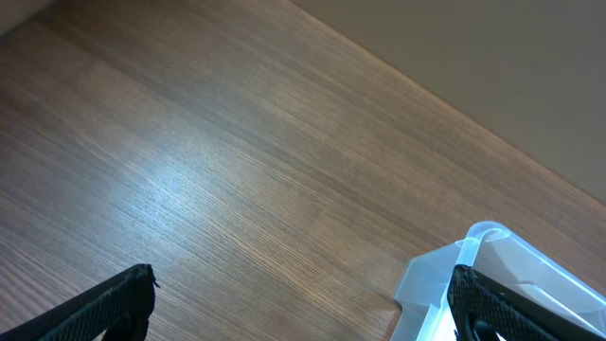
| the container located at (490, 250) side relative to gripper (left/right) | right |
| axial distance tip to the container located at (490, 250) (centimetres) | 17.1 |
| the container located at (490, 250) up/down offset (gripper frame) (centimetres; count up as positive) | -13.5 |
